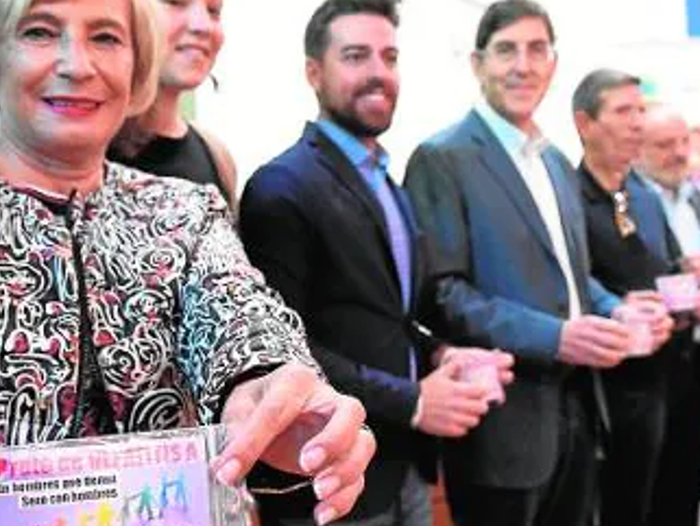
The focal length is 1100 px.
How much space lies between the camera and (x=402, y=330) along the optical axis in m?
2.29

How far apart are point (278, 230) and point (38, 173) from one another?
0.93 m

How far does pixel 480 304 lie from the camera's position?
8.93 feet

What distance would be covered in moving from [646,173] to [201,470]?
11.4 ft

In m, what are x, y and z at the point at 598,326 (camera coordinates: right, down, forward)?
(0.62, 0.16, 2.72)

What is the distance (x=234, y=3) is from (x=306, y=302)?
2.25 meters

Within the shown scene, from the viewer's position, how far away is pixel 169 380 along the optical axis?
1.20 m

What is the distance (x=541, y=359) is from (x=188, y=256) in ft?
5.35

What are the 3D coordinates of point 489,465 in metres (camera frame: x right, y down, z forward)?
(0.33, 0.48, 2.61)

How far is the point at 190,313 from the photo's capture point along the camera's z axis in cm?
120

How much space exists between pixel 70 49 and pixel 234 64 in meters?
2.92

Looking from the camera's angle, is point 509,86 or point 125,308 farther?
point 509,86

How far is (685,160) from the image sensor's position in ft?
13.7

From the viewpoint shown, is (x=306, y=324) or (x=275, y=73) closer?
(x=306, y=324)

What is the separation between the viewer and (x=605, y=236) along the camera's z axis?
3426mm

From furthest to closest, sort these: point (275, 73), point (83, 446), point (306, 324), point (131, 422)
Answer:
1. point (275, 73)
2. point (306, 324)
3. point (131, 422)
4. point (83, 446)

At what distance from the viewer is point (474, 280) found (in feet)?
9.31

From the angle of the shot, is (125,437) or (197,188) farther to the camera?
(197,188)

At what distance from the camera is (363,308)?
222cm

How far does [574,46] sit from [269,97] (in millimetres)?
1448

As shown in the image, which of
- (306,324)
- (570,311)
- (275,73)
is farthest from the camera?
(275,73)

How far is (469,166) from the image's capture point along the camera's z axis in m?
2.83

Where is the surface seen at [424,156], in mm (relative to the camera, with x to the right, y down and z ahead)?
(192, -277, 2849)
